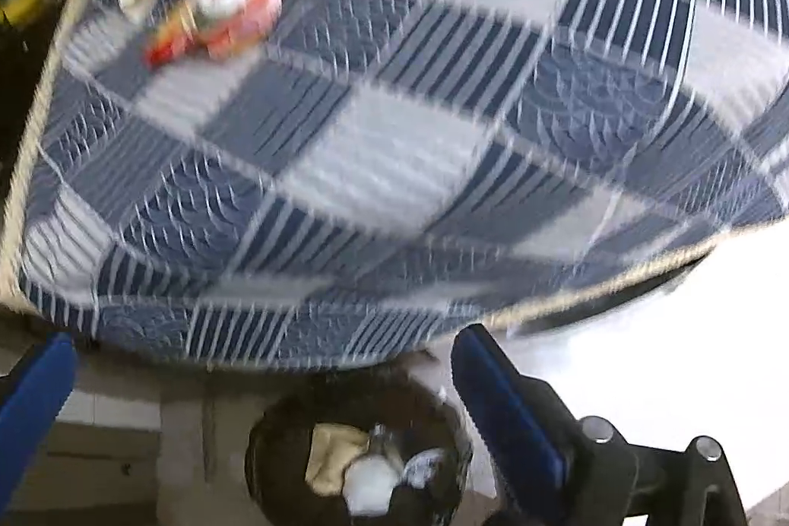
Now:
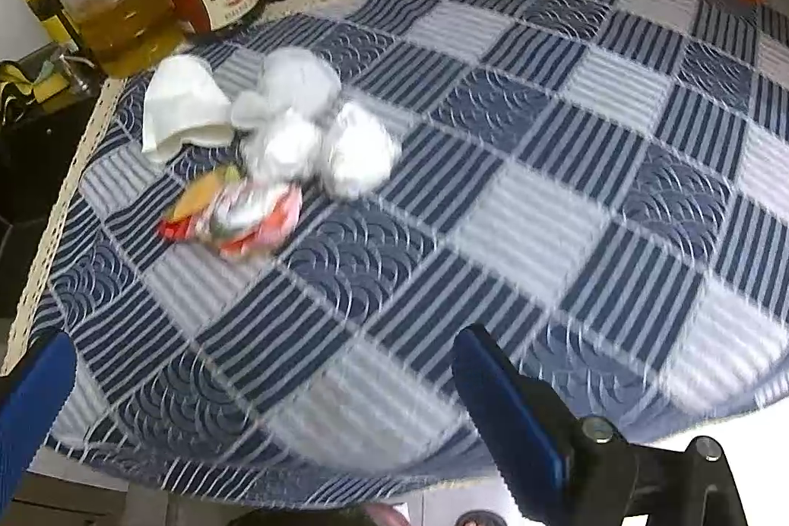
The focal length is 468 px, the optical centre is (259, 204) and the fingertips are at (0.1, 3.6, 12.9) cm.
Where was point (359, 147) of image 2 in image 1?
out of view
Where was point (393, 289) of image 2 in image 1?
[388, 41]
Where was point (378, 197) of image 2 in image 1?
out of view
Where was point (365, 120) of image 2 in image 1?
out of view
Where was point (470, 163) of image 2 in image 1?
out of view
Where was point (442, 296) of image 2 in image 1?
[437, 37]
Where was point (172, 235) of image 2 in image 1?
[158, 60]
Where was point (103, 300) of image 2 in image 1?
[98, 143]
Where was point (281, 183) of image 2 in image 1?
out of view
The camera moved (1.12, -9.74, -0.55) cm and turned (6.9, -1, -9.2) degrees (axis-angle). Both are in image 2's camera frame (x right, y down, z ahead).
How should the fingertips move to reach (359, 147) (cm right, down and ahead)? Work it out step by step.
In image 1: out of view, so can't triangulate
Estimated depth ≈ 27.6 cm
Right of the camera = (x - centre x) · depth / focal length = (359 - 259) · 27.6 / 468 = 5.9 cm
Down from the camera = (y - centre y) · depth / focal length = (147 - 204) · 27.6 / 468 = -3.4 cm
From the fingertips = (right, down, depth) - fingertips = (5.9, -3.4, 27.6) - (0.1, 3.6, 12.9) = (5.8, -7.0, 14.7) cm
Between the fingers? no
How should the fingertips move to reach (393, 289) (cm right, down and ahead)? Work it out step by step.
In image 1: (388, 41)
Lens distortion: too large to triangulate
Estimated depth ≈ 25.5 cm
Right of the camera ≈ 7.6 cm
Down from the camera ≈ 4.8 cm
From the fingertips = (right, down, depth) - fingertips = (7.6, 4.8, 25.5) - (0.1, 3.6, 12.9) = (7.5, 1.2, 12.6) cm
Between the fingers? no
